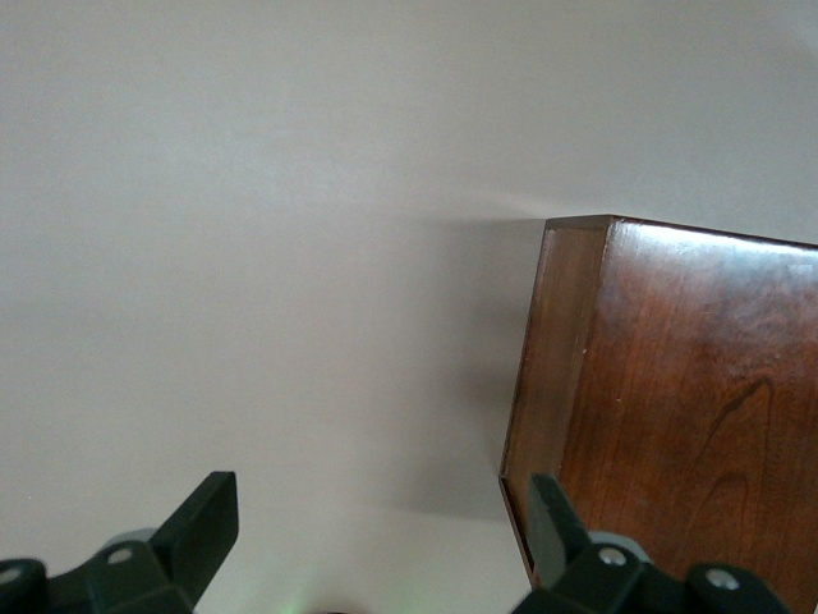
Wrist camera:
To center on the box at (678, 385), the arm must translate right.
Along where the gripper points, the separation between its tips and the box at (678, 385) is 254 millimeters.
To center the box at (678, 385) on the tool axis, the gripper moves 235 millimeters to the right and 22 millimeters down.
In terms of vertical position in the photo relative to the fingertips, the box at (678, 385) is further up.
